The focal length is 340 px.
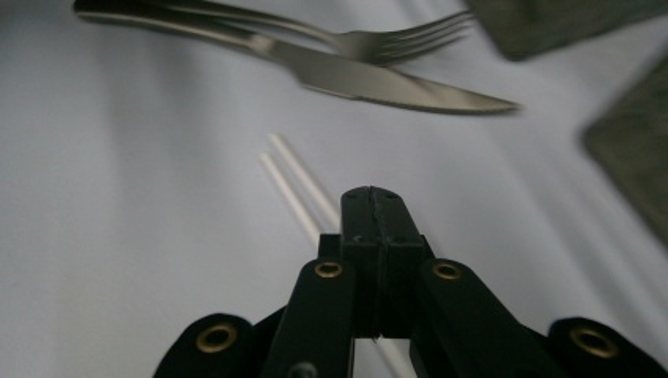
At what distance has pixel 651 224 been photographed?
0.124 metres

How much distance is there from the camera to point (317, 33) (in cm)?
17.2

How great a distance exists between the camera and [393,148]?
14.7cm

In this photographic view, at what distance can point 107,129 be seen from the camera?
158mm

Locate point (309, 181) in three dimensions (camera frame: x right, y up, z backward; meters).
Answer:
(-0.010, 0.003, -0.143)

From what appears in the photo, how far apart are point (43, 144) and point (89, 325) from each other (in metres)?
0.090

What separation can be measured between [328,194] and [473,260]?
60mm

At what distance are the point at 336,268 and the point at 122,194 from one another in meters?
0.120

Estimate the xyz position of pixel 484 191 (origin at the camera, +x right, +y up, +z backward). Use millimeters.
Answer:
(60, -1, -137)

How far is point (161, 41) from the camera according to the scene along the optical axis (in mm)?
180

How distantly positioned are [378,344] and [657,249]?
109 mm

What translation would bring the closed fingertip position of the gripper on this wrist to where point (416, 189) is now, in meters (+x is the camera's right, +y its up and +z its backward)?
(0.025, 0.006, -0.026)

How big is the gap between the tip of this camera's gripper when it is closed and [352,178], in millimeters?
32

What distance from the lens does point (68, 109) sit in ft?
0.539

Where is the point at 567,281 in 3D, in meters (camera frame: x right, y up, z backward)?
(0.083, -0.033, -0.121)

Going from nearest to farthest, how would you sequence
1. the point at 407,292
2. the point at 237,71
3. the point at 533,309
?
the point at 407,292
the point at 533,309
the point at 237,71

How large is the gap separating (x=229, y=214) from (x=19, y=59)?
0.151 meters

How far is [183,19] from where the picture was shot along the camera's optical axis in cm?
17.9

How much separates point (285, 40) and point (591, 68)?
0.148m

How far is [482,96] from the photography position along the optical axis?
15.3 cm

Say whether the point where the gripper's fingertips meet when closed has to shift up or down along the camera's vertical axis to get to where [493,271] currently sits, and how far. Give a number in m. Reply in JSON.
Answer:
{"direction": "down", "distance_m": 0.023}

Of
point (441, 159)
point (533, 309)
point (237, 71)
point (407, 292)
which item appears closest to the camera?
point (407, 292)

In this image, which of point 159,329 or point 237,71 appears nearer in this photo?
point 159,329

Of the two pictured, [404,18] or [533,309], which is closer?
[533,309]

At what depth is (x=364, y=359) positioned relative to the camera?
0.104 metres

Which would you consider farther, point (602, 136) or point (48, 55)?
point (48, 55)

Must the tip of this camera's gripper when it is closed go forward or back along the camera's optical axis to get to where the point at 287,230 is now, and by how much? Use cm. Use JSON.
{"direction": "forward", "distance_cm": 2.2}
